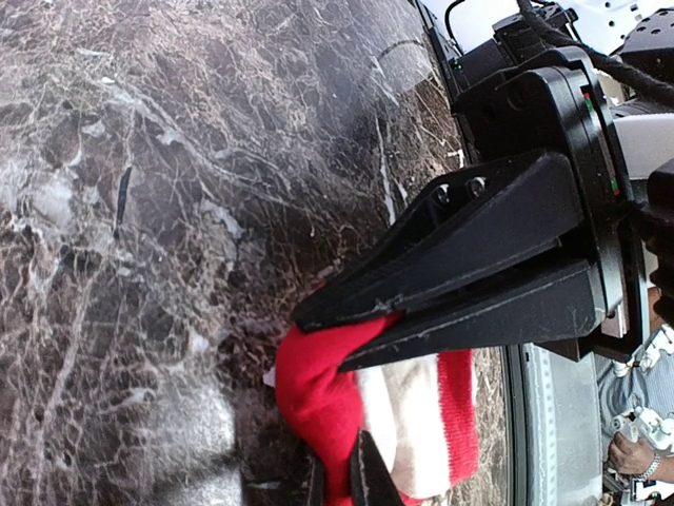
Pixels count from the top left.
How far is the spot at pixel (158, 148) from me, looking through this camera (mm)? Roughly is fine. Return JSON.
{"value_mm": 95}
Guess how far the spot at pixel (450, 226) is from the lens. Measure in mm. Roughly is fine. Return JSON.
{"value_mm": 83}
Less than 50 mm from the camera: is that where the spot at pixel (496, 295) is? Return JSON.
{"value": false}
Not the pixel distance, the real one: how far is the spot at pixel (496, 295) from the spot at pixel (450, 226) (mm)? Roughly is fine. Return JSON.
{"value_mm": 21}
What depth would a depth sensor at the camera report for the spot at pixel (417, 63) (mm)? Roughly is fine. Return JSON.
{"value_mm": 291}
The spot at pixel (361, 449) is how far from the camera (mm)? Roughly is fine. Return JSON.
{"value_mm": 78}
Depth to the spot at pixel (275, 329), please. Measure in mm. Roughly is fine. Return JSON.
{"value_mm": 105}
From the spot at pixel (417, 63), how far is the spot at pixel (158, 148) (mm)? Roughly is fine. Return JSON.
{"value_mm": 275}
